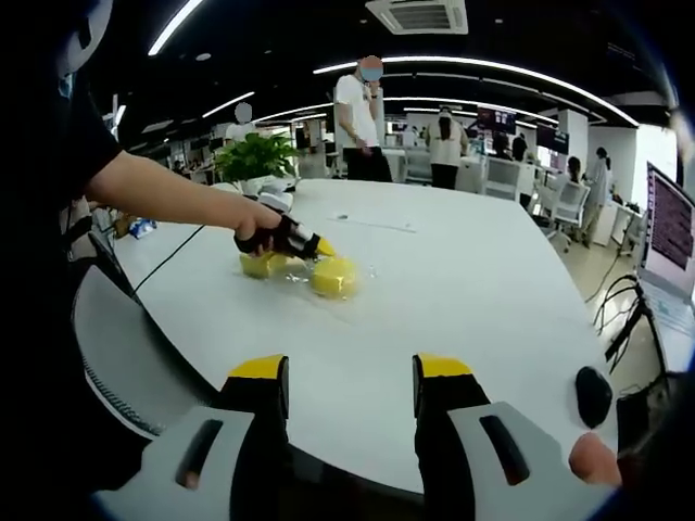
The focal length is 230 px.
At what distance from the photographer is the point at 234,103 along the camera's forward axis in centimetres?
440.5

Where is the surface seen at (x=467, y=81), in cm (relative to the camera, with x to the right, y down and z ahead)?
(298.6, -443.2, 396.2)

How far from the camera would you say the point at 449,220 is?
684mm

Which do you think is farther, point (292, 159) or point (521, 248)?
point (292, 159)

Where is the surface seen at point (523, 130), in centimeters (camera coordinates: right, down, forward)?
(488.8, -353.6, 429.5)

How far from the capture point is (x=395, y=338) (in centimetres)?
30.7

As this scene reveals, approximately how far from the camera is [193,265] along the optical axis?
0.52 m

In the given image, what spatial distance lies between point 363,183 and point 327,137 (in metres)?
4.81

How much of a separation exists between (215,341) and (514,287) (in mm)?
555

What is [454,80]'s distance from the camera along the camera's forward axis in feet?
13.69

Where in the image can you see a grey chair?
[130, 337]

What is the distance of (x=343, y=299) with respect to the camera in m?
0.39

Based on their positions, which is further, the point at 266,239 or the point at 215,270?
the point at 215,270

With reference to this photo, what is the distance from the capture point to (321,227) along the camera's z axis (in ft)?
2.22

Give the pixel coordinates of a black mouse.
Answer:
(594,396)

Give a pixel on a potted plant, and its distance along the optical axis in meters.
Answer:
(255, 156), 0.810 meters

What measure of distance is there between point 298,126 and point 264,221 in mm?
5849

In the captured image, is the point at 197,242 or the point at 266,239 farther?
the point at 197,242

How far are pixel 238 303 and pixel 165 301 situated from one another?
203mm

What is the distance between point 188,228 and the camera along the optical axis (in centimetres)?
78.4
